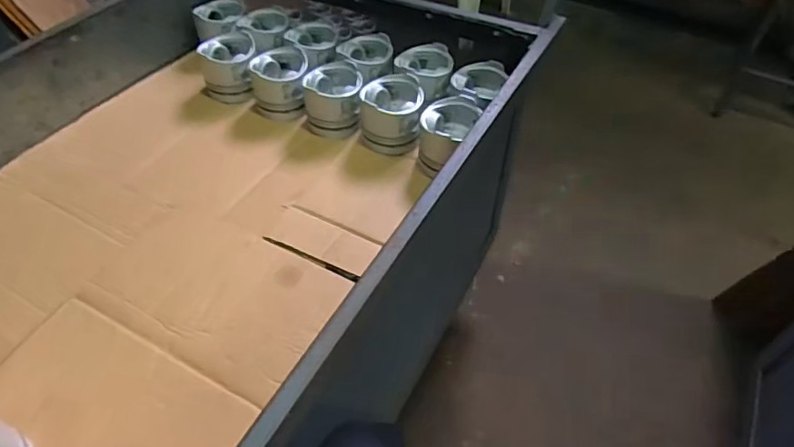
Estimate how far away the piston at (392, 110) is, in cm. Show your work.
Edges: (392, 74), (392, 155)
Real size ~ 13.7 cm
Size in the image = 155 - 74 = 81 px
Focal length ~ 530 px
Distance = focal length * real size / size in the image = 530 * 13.7 / 81 = 89.6 cm
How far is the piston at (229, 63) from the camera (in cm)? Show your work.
Edges: (232, 31), (231, 103)
Real size ~ 13.6 cm
Size in the image = sqrt((232 - 231)**2 + (103 - 31)**2) = 72 px
Distance = focal length * real size / size in the image = 530 * 13.6 / 72 = 100.1 cm
